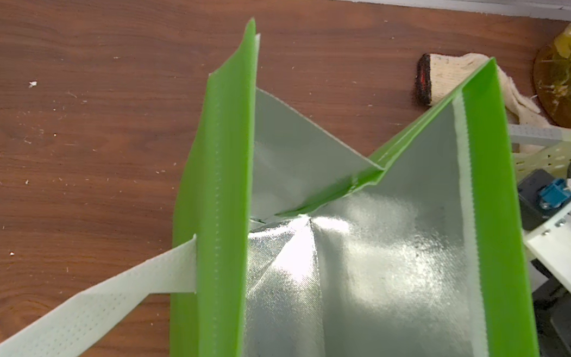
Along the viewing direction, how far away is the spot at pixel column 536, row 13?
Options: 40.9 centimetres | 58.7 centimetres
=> 58.7 centimetres
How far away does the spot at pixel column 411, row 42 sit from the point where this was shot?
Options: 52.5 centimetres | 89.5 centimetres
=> 52.5 centimetres
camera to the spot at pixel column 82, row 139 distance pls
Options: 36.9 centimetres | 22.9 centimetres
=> 36.9 centimetres
